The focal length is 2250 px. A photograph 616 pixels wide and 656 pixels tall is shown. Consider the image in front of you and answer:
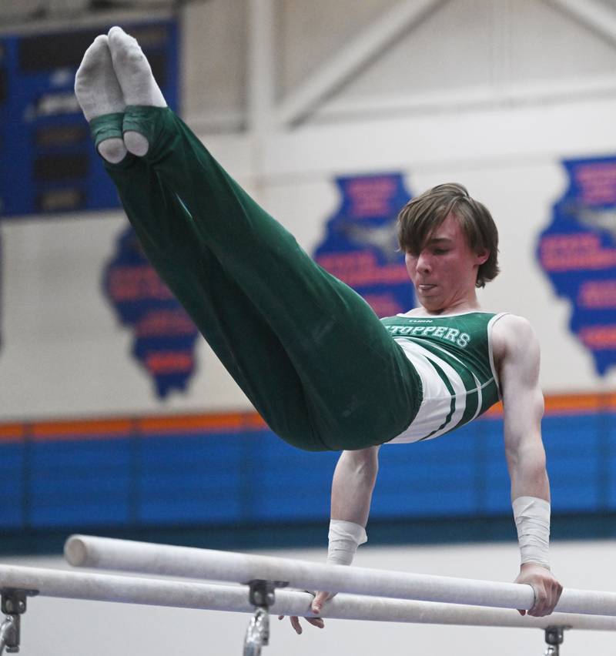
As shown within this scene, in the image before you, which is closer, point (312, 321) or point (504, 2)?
point (312, 321)

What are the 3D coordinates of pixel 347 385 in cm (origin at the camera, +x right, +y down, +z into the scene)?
(10, 15, 579)

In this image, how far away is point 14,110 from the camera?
52.0 feet

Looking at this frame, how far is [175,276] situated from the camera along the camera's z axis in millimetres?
5793

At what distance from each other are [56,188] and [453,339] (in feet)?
30.5

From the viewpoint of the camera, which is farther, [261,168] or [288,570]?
[261,168]

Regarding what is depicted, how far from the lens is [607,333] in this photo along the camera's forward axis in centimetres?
1362

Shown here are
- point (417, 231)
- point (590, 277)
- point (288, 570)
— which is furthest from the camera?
point (590, 277)

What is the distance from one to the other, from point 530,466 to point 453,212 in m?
0.83

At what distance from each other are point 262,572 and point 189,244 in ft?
3.48

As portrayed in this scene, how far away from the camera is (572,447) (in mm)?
13477

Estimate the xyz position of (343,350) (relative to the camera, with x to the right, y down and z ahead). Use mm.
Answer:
(89, 58, 5699)

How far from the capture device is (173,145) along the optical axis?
505 cm

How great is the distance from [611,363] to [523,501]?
24.0 feet

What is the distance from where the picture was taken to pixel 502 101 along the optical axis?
14578mm

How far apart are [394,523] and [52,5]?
4.70 meters

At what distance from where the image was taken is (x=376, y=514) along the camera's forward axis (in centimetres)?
1409

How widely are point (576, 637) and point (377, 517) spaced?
1598 mm

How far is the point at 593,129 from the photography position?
14.0m

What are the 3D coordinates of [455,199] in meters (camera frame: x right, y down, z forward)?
(0.44, -0.39, 6.73)

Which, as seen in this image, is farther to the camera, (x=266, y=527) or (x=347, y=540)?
(x=266, y=527)

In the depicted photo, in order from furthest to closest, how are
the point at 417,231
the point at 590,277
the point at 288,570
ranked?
the point at 590,277 > the point at 417,231 > the point at 288,570

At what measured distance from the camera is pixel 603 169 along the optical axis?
13.9m
